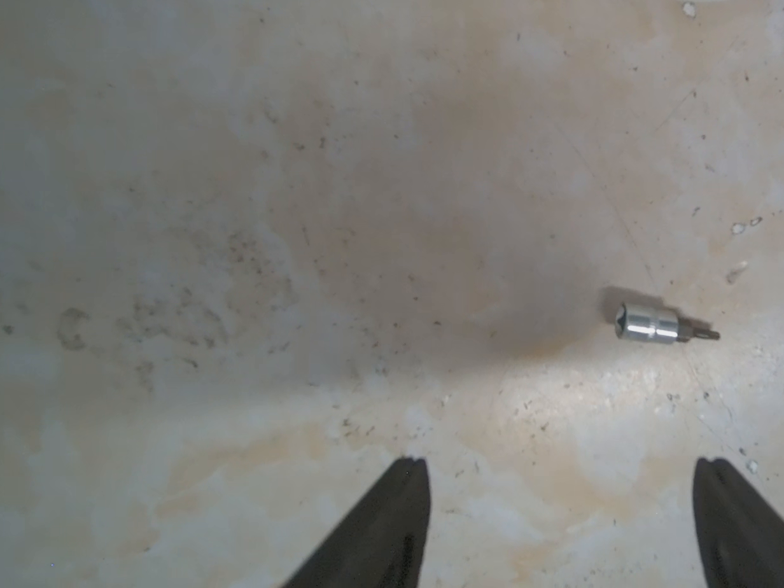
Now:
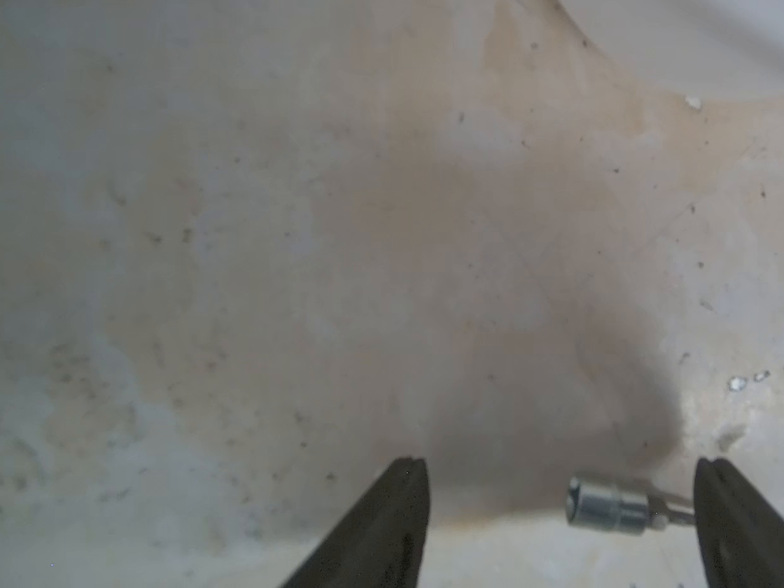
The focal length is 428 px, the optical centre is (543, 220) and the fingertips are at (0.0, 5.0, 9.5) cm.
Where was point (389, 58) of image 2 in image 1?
out of view
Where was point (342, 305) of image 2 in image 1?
[438, 188]
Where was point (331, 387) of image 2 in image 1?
[434, 252]
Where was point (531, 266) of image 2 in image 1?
[576, 147]
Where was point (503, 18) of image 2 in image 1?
out of view
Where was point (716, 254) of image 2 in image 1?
[714, 128]
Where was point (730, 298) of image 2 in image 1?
[728, 161]
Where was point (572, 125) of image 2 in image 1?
[600, 36]
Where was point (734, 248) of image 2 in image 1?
[727, 122]
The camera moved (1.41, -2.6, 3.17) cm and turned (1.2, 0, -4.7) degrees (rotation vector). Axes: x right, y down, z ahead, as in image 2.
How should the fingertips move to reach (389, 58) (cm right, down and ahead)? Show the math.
In image 1: out of view, so can't triangulate
Depth by eye: about 8.8 cm
Right of the camera: about -3.2 cm
Down from the camera: about -3.1 cm
From the fingertips = (right, down, depth) - fingertips = (-3.2, -3.1, 8.8) - (0.0, 5.0, 9.5) = (-3.2, -8.1, -0.7) cm
Between the fingers? no
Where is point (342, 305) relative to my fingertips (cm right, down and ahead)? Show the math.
In image 1: (438, 188)
Lens distortion: small
Without the rotation = (438, 188) rotated by (-1.2, 0, 4.7) degrees = (441, 189)
Disparity in y = 189 - 305 = -116 px
Pixels from centre = 189 - 220 = -31 px
Depth = (focal length * move down - pixels from centre * move ahead) / disparity = (428 * (-2.6) - (-31) * 3.17) / (-116) = (-1112.8 - (-98.27)) / (-116) = -1014.53 / (-116) = 8.7 cm
Right of the camera = (x - centre x) * depth / focal length = (342 - 543) * 8.7 / 428 = -4.1 cm
Down from the camera = (y - centre y) * depth / focal length = (305 - 220) * 8.7 / 428 = 1.7 cm
From the fingertips = (right, down, depth) - fingertips = (-4.1, 1.7, 8.7) - (0.0, 5.0, 9.5) = (-4.1, -3.3, -0.8) cm
Between the fingers? no
